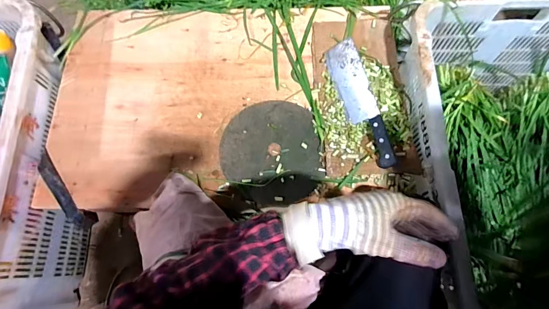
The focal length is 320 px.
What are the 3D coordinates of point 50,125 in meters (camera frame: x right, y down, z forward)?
(-0.457, -0.059, 0.645)

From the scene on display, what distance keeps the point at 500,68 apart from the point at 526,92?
0.083 metres

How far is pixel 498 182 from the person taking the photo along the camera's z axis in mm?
708

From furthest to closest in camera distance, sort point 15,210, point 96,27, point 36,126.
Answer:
point 96,27
point 36,126
point 15,210

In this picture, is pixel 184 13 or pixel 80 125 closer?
pixel 80 125

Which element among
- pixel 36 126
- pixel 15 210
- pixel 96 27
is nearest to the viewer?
pixel 15 210

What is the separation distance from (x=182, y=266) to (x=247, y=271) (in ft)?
0.230

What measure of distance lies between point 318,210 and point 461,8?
0.529m

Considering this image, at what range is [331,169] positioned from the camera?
592mm

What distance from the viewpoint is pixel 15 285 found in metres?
0.556

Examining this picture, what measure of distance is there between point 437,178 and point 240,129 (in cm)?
36.0

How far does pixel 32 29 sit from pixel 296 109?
0.519 meters

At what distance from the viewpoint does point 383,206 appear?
320 mm

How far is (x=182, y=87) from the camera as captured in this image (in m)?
0.657

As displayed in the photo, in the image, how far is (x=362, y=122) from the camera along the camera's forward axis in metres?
0.611

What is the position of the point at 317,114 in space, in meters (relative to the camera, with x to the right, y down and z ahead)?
(0.086, -0.079, 0.629)

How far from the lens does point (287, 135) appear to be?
24.41 inches

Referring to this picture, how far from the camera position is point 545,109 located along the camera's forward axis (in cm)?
74.1

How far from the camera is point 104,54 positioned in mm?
687

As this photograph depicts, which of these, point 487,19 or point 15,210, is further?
point 487,19

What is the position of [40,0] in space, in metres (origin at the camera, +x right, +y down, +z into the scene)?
(-0.745, -0.491, 1.010)

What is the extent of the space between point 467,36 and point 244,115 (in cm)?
50.3
